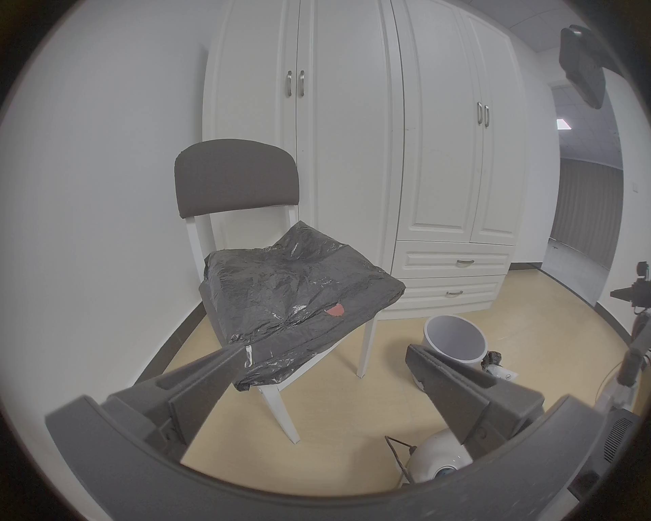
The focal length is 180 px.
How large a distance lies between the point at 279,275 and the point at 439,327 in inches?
24.42

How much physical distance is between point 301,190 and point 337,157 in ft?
0.587

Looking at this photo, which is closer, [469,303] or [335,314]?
[335,314]

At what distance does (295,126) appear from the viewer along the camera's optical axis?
20.98 inches

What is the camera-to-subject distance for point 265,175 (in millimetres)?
488

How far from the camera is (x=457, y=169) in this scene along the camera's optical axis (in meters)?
0.569

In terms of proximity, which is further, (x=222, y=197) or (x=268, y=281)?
(x=222, y=197)

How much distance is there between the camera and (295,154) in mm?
576

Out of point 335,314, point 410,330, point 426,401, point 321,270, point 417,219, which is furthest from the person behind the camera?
point 410,330

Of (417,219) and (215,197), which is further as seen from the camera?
(417,219)

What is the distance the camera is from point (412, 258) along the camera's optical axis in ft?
2.410

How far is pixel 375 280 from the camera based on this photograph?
14.88 inches

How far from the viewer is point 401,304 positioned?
2.756ft

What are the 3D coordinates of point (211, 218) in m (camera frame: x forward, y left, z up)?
(0.676, 0.493, 0.188)

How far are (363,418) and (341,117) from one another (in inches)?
40.60

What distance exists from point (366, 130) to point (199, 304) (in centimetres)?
116.8

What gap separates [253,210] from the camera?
662mm

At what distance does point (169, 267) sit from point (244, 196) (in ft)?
1.858

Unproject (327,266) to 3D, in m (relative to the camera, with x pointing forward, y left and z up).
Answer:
(0.384, -0.006, -0.010)

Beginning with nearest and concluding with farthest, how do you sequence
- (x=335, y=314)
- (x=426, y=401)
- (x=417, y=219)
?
(x=335, y=314)
(x=426, y=401)
(x=417, y=219)

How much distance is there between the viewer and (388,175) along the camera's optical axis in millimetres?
600

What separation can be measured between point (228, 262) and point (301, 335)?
0.264 metres

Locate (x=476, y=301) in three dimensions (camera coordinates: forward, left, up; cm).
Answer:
(83.6, -91.1, -23.6)
